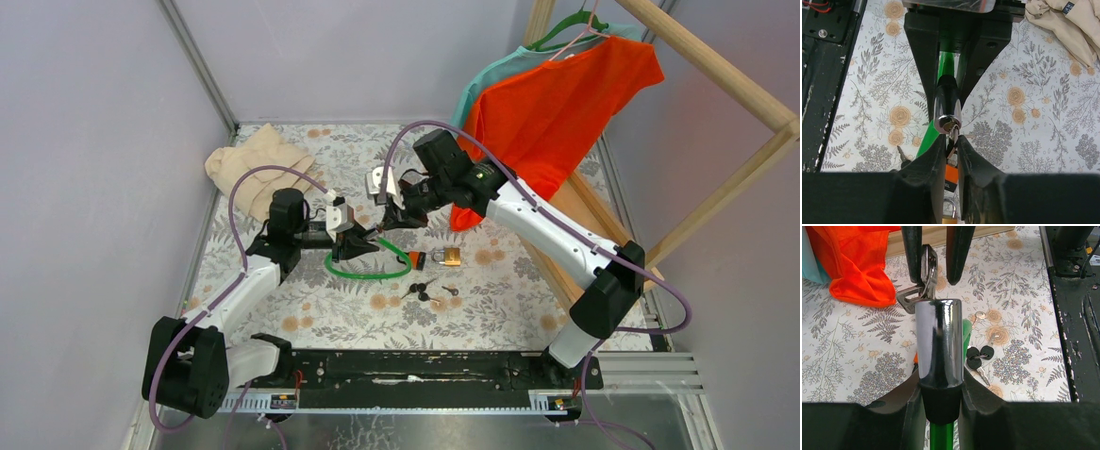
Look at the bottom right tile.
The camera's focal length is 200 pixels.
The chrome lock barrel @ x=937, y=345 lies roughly 2.6 inches from the fingertips.
